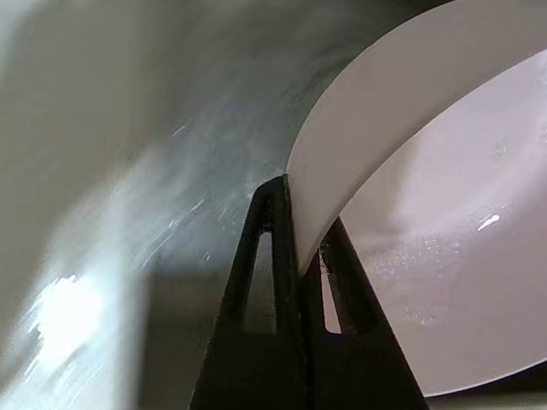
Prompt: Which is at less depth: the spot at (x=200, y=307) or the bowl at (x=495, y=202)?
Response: The bowl at (x=495, y=202)

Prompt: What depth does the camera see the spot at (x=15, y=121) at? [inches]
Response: Approximately 9.9 in

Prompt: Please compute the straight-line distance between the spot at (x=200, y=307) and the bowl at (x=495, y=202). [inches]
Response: Approximately 8.2 in

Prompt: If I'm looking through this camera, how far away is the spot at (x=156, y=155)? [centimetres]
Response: Approximately 28.9 cm

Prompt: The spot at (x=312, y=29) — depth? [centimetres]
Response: Approximately 32.4 cm

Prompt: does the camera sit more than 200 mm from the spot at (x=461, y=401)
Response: Yes

